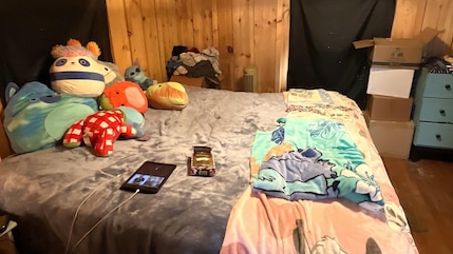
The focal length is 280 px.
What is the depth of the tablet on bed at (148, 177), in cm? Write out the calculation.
Edge pixels: (120, 188), (176, 166)
Physical span: about 27.4 cm
Span in the image = sqrt((176 - 120)^2 + (188 - 166)^2) = 60 px
Depth = focal length * physical span / span in the image = 280 * 27.4 / 60 = 127.9 cm
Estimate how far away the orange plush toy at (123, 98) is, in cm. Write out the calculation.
Edge pixels: (99, 97), (148, 102)
Physical span: about 34.0 cm
Span in the image = sqrt((148 - 99)^2 + (102 - 97)^2) = 49 px
Depth = focal length * physical span / span in the image = 280 * 34.0 / 49 = 194.3 cm
